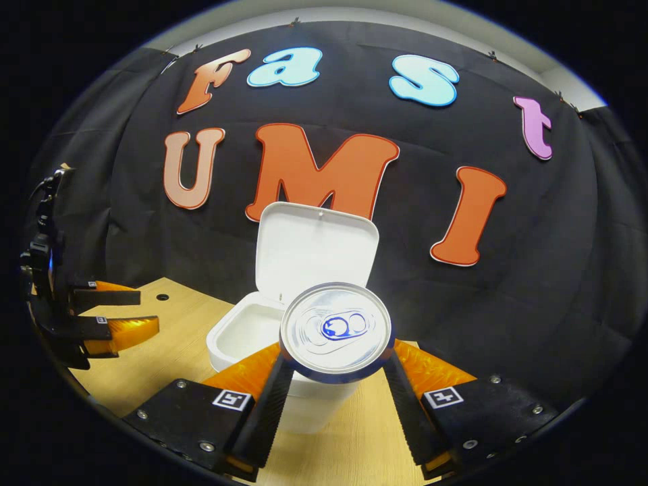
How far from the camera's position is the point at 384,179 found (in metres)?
0.429

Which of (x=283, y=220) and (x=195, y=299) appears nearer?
(x=283, y=220)

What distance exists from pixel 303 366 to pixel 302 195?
1.356 ft

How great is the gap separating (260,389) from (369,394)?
0.440 m

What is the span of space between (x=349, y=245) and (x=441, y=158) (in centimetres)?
30.7

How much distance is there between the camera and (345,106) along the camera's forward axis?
15.34 inches

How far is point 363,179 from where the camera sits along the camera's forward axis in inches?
16.95

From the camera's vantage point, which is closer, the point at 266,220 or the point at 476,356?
the point at 266,220

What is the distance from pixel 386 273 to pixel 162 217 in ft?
2.429

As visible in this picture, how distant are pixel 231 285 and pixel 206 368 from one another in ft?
0.978

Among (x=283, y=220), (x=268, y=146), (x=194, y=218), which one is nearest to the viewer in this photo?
(x=283, y=220)

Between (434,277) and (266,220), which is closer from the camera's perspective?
(266,220)

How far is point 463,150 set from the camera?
1.200 ft

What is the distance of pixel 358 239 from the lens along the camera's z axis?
331 mm

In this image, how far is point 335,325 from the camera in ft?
0.363

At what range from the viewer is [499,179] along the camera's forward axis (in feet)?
1.161

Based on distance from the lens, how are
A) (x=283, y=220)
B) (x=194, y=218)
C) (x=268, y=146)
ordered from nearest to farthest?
1. (x=283, y=220)
2. (x=268, y=146)
3. (x=194, y=218)

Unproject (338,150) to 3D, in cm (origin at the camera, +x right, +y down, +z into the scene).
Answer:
(2.9, -22.4, 41.9)

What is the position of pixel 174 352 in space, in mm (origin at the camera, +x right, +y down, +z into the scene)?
(-372, 296, 364)

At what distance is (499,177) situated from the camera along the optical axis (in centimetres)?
35.7

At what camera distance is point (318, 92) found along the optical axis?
387 millimetres

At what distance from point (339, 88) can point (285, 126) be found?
167mm

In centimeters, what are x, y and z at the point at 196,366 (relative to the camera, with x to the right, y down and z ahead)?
(-29.3, 31.0, 34.1)
